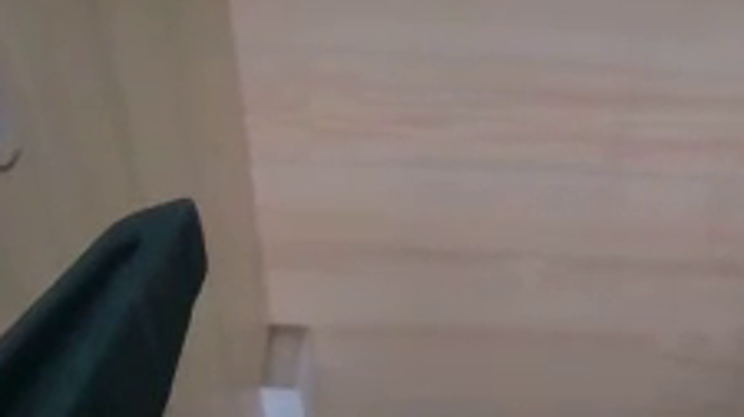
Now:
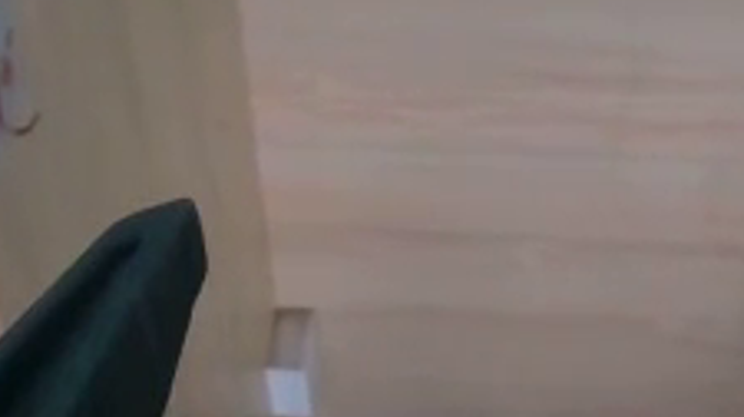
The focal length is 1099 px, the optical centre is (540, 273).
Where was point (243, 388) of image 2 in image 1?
[236, 407]
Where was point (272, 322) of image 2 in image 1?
[267, 340]
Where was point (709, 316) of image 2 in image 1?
[709, 334]
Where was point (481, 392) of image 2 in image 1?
[478, 410]
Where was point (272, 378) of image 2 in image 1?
[266, 397]
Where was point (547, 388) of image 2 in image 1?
[545, 407]
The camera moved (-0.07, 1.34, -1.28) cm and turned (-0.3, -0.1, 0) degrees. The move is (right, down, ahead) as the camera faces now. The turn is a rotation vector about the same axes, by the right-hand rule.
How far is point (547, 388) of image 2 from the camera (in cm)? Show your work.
Same point in image 1: (545, 407)
Lens distortion: small
Without the rotation = (545, 407) rotated by (0.3, 0.1, 0) degrees = (547, 401)
Shift in y = 401 - 388 = 13 px
Pixels from centre = 401 - 273 = 128 px
Depth = (focal length * move down - pixels from centre * move ahead) / shift = (1099 * 1.34 - 128 * (-1.28)) / 13 = (1472.66 - (-163.84)) / 13 = 1636.5 / 13 = 125.9 cm
